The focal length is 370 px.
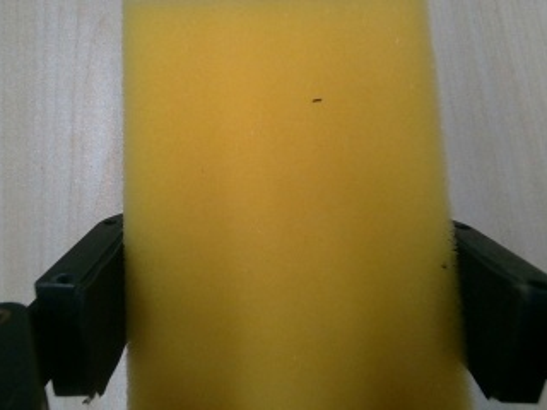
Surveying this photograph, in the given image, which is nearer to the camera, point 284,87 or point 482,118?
point 284,87

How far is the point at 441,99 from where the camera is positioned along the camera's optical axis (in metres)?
0.122

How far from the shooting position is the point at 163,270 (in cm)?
6.6

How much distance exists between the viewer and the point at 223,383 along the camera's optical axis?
64 millimetres

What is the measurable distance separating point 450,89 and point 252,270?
0.314 ft

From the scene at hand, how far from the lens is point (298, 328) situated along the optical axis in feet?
0.214

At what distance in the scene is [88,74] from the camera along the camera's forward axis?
4.60 inches

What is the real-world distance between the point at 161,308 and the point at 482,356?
0.058 meters

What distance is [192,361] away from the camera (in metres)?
0.065

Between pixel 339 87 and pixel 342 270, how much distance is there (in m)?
0.033

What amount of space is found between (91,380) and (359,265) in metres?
0.049

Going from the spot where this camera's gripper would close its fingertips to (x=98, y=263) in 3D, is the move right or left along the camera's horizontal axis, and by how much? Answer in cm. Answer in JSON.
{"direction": "left", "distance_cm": 3.0}

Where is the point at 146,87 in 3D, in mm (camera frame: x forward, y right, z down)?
(69, -24, -22)

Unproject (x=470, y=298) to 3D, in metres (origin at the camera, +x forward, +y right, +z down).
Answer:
(0.071, 0.036, 0.017)

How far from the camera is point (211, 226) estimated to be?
0.216ft

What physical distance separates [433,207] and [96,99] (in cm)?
10.4

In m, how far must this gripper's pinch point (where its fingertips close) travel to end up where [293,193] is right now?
0.047

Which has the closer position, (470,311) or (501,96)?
(470,311)

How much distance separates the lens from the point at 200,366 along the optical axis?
0.064 m

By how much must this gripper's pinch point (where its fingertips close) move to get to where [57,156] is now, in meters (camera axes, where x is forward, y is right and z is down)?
(0.001, -0.069, -0.022)

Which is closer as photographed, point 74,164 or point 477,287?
point 477,287

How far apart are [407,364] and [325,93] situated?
0.166ft

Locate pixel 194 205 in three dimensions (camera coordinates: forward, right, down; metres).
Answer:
(0.066, -0.014, 0.000)

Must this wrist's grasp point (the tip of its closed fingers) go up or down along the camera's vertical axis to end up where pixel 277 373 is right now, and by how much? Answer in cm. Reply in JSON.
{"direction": "down", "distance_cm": 2.3}

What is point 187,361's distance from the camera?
0.065 metres
